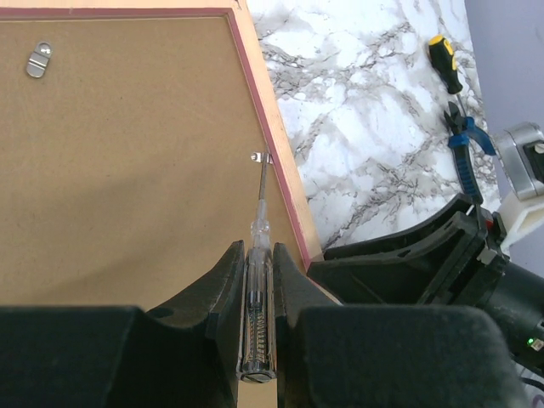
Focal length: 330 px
Q1. Does the gap between the lens and pixel column 256, row 90 exceed 20 in?
[A] Yes
[B] No
A1. B

Q2. Now find how far pixel column 430, row 153 is from pixel column 199, row 273.
[A] 13.6 in
[B] 6.3 in
[C] 9.3 in
A2. A

Q3. I wonder if pixel column 430, row 153 is further away from the camera than pixel column 381, row 238.
[A] No
[B] Yes
A3. B

Q4. Which is nearest the camera out of pixel column 495, row 304 and pixel column 447, row 119?
[A] pixel column 447, row 119
[B] pixel column 495, row 304
A4. B

